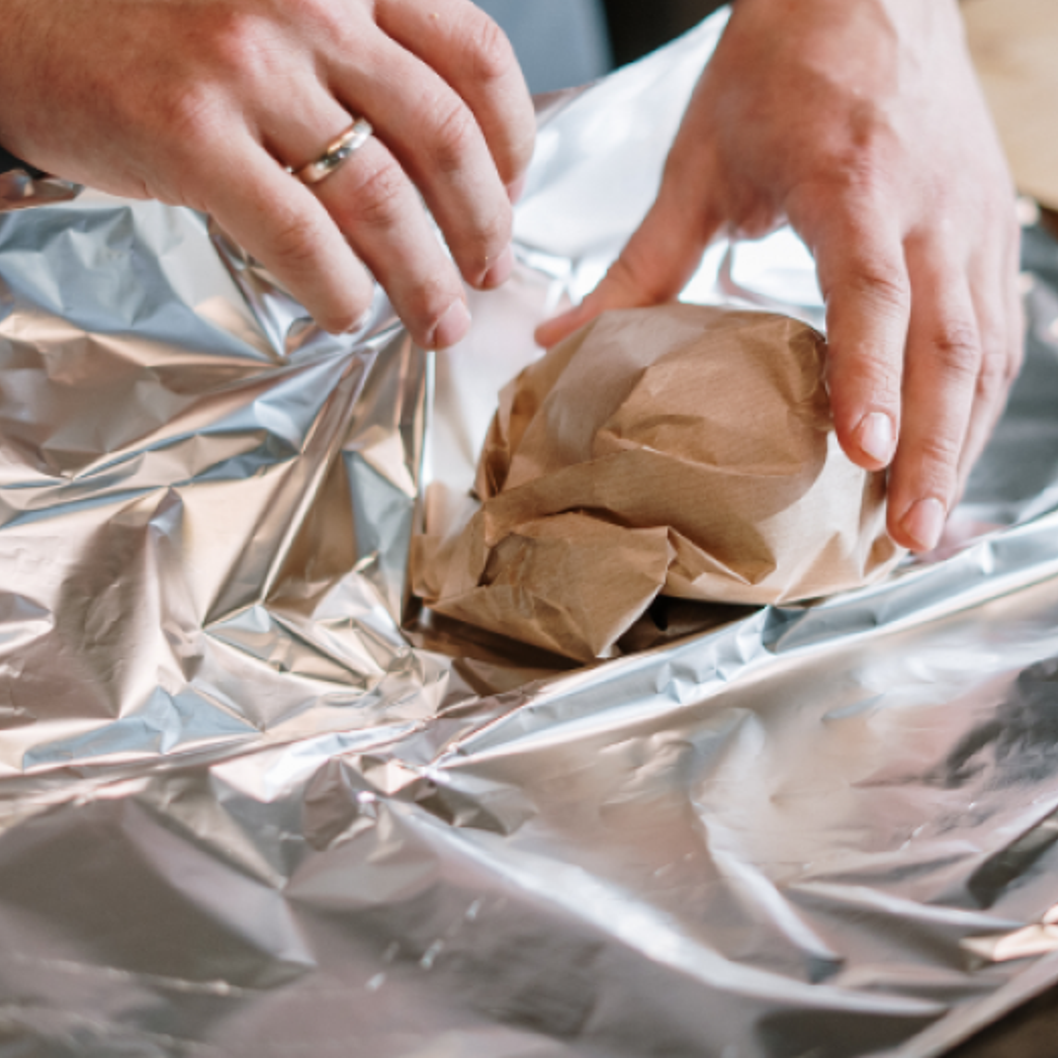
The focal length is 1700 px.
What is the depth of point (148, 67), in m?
0.391
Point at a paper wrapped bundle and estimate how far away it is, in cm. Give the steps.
Position in the image: (658, 482)
Edge pixels: (415, 563), (832, 425)
Span in the image = √((832 − 415)² + (563 − 425)²) = 439 px
Real span ≈ 10.6 cm
Distance = focal length × real span / span in the image = 1700 × 10.6 / 439 = 41.0 cm
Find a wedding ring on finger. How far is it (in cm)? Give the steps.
Position in the image: (334, 154)
Edge pixels: (300, 181), (371, 124)
Span in the image = √((371 − 300)² + (181 − 124)²) = 91 px
Real span ≈ 2.1 cm
Distance = focal length × real span / span in the image = 1700 × 2.1 / 91 = 39.2 cm
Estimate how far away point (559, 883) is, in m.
0.378
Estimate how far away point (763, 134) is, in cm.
47.7
